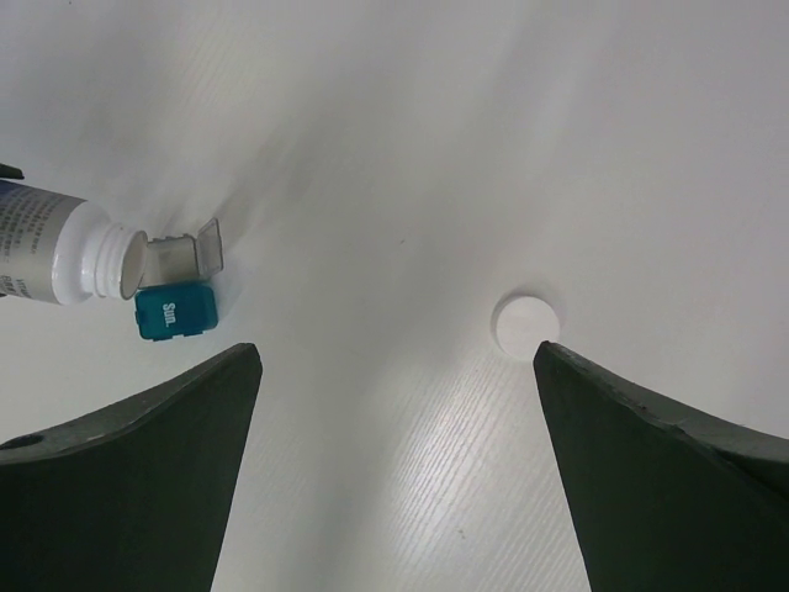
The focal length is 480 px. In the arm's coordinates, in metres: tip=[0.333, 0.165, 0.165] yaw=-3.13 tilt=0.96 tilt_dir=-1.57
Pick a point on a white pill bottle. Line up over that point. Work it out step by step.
White pill bottle: pixel (64, 253)
Spot straight below the gripper: (396, 344)
Error right in the picture ≈ -0.149 m
Error up in the picture ≈ 0.042 m
Picture right, in the arm's axes = (cos(yaw), sin(yaw)) = (cos(-3.13), sin(-3.13)) = (-1.000, -0.012)
Picture up, in the arm's axes = (-sin(yaw), cos(yaw)) = (0.012, -1.000)
Move = error right * picture right + error up * picture up = -0.149 * (-1.000, -0.012) + 0.042 * (0.012, -1.000) = (0.150, -0.040) m
New position = tip + move = (0.333, 0.165) + (0.150, -0.040) = (0.483, 0.125) m
Length of the move = sqrt(0.150^2 + (-0.040)^2) = 0.155 m
Lined up before moving (within 0.02 m)? 0.155 >= 0.02, so no
